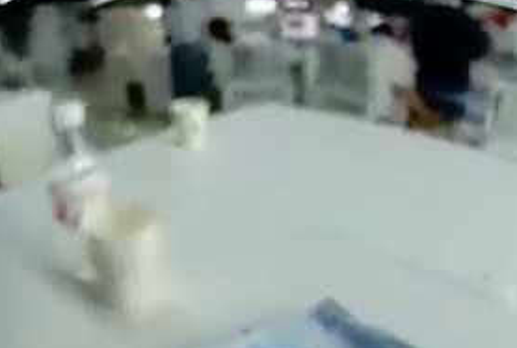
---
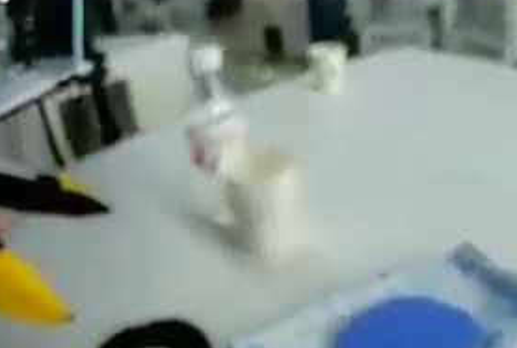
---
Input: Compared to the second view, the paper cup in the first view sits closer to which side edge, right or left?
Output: Left
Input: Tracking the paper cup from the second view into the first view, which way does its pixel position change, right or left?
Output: Left
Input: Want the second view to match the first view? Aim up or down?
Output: Up
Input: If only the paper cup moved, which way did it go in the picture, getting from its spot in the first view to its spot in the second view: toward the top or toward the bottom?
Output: Toward the top
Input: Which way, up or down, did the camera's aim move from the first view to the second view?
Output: Down
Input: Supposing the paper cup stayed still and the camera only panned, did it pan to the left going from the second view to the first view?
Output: No
